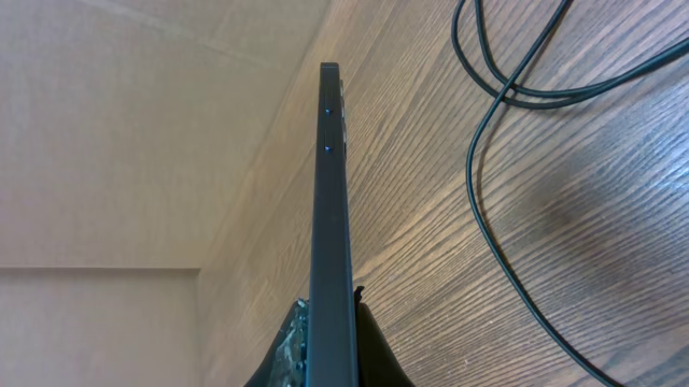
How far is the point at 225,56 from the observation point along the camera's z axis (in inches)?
22.08

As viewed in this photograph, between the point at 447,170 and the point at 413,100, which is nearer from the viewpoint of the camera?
the point at 447,170

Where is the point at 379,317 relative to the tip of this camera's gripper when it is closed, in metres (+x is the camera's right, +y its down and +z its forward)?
(0.041, 0.101, 0.281)

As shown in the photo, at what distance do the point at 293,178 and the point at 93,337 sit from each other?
72.9 centimetres

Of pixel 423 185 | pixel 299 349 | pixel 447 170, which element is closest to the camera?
pixel 299 349

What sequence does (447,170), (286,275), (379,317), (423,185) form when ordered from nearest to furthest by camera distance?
1. (447,170)
2. (423,185)
3. (379,317)
4. (286,275)

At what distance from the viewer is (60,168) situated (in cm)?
62.6

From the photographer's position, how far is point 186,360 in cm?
93.8

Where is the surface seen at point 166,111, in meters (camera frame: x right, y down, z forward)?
(-0.304, -0.140, 0.604)

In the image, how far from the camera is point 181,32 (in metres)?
0.514

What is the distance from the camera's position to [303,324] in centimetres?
7.6

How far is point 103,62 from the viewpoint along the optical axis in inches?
20.23

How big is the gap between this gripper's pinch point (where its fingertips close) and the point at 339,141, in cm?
5.2

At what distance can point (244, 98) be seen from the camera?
0.629 m

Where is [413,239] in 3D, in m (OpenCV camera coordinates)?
(0.072, 0.047, 0.345)

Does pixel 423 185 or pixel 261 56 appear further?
pixel 261 56

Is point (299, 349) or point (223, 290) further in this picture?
point (223, 290)

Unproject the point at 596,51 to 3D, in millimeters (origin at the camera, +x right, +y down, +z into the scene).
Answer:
(169, -93, 229)

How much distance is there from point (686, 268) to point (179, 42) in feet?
1.996

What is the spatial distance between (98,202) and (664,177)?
858mm

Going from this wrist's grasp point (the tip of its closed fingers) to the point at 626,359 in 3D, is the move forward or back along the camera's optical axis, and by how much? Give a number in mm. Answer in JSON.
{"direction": "forward", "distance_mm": 107}

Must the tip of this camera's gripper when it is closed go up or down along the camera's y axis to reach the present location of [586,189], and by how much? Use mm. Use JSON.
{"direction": "up", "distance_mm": 36}

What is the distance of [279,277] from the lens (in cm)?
58.6

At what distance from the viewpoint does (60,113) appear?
0.551m

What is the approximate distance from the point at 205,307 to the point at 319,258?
3.257 feet

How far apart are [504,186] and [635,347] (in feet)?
0.416

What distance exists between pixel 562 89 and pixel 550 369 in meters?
0.193
